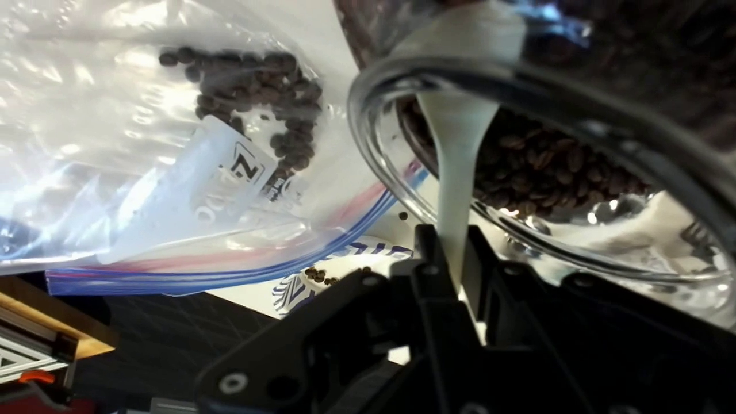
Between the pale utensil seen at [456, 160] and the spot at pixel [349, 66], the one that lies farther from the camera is the spot at pixel [349, 66].
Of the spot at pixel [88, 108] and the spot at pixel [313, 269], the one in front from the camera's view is the spot at pixel [88, 108].
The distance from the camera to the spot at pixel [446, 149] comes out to 0.157 m.
